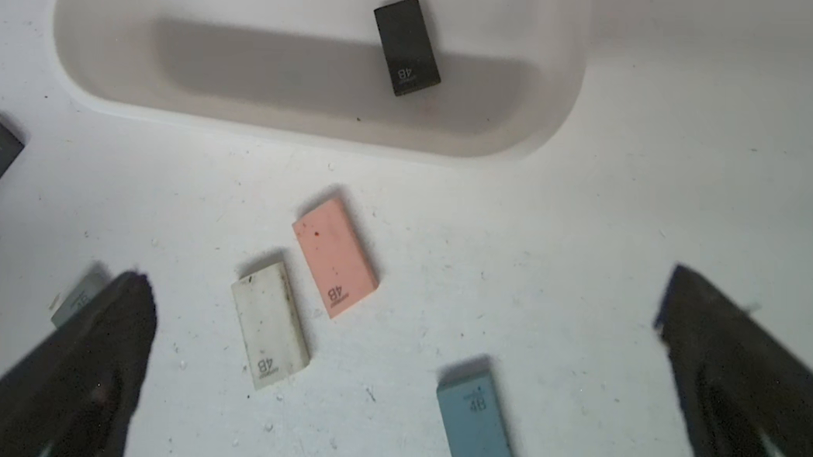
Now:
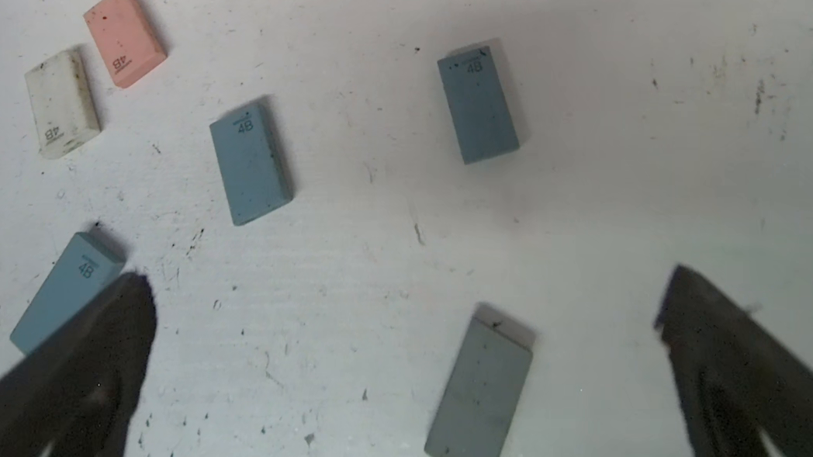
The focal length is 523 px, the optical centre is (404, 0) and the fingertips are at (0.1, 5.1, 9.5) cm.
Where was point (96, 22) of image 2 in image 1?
[307, 237]
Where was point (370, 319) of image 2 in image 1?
out of view
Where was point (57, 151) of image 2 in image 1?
[267, 382]
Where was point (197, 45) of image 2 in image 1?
[411, 277]
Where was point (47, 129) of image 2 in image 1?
[260, 358]
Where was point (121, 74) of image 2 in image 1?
[336, 307]
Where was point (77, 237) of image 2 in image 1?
out of view
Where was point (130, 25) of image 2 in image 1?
[345, 249]
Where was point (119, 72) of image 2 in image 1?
[335, 304]
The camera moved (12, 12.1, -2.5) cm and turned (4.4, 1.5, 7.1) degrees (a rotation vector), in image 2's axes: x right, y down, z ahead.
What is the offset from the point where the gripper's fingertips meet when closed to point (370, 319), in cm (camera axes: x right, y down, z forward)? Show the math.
Same point in image 1: out of view, so can't triangulate
Depth ~ 21.4 cm
Right of the camera ~ -1.4 cm
Down from the camera ~ 12.2 cm
Offset = (right, down, depth) - fingertips = (-1.4, 12.2, 21.4) - (0.1, 5.1, 9.5) = (-1.5, 7.1, 11.9) cm
Would closing now pinch that exact spot? no
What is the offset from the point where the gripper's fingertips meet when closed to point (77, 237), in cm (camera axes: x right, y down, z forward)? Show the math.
Same point in image 1: out of view, so can't triangulate
Depth ~ 23.2 cm
Right of the camera ~ -14.6 cm
Down from the camera ~ 9.8 cm
Offset = (right, down, depth) - fingertips = (-14.6, 9.8, 23.2) - (0.1, 5.1, 9.5) = (-14.7, 4.7, 13.7) cm
Would closing now pinch that exact spot? no
